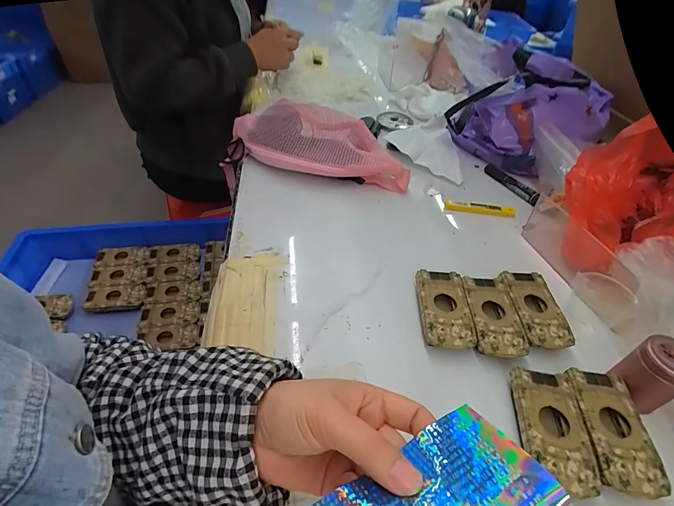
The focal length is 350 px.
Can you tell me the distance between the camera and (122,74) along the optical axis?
613mm

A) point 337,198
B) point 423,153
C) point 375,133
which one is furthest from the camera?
point 375,133

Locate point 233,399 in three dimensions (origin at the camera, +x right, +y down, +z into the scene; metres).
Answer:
(-0.062, 0.088, 0.211)

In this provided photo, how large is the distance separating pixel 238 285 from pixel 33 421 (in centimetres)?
23.8

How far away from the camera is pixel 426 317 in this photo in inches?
14.35

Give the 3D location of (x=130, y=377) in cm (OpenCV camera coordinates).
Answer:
(-15.5, 9.4, 26.5)

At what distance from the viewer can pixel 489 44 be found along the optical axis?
2.152ft

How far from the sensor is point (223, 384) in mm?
219

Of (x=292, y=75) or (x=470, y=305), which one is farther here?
(x=292, y=75)

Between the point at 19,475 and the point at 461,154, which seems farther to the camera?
the point at 461,154

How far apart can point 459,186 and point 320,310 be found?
345 mm

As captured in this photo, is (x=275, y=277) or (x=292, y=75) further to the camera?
(x=292, y=75)

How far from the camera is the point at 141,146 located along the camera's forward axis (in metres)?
0.84

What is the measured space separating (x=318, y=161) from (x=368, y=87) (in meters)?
0.46

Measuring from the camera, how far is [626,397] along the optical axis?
313mm

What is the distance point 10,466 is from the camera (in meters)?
0.16

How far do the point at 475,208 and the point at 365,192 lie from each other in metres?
0.17

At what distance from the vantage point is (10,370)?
0.600 feet

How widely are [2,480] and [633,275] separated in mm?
495

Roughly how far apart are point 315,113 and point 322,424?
495 millimetres

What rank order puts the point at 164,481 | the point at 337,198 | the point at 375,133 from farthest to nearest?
1. the point at 375,133
2. the point at 337,198
3. the point at 164,481

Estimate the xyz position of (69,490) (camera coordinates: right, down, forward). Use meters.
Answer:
(-0.140, 0.124, 0.184)

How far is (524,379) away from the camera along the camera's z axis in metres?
0.32
